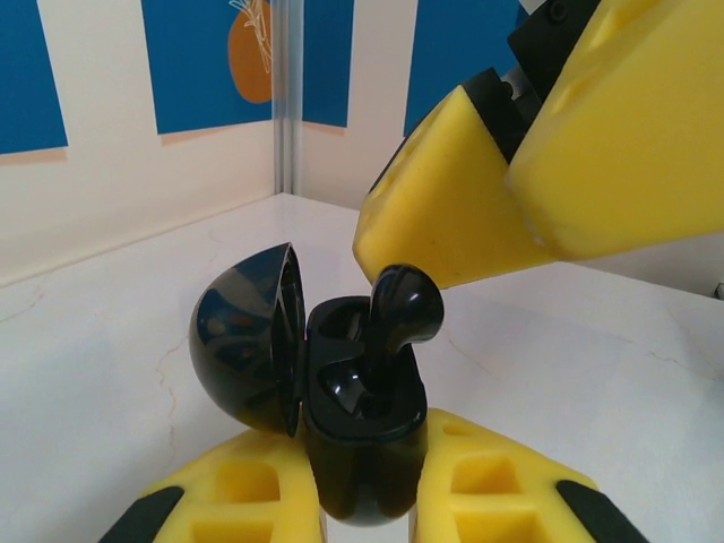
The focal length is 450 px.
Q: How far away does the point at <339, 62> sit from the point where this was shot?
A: Around 30.0 inches.
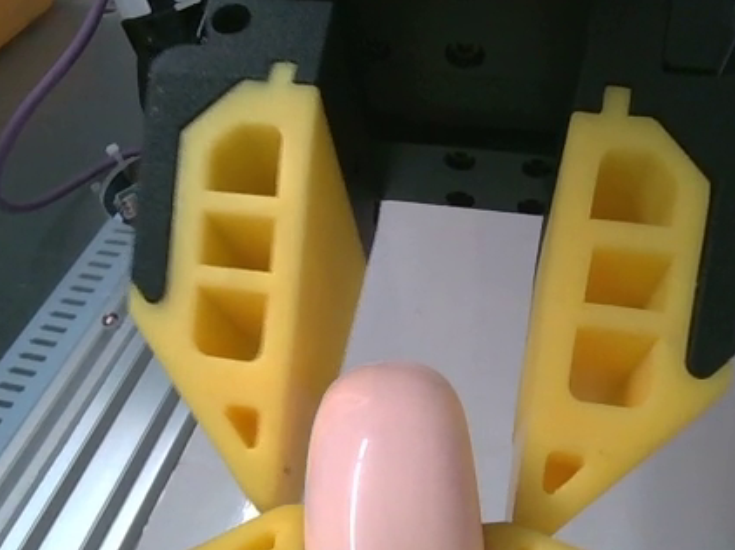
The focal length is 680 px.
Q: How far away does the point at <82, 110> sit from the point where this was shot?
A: Around 23.1 inches.
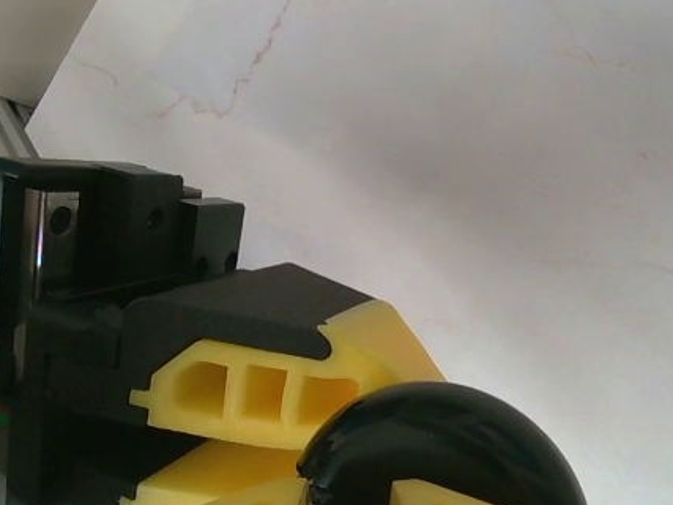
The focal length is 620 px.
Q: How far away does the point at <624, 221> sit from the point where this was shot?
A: Around 10.1 inches.
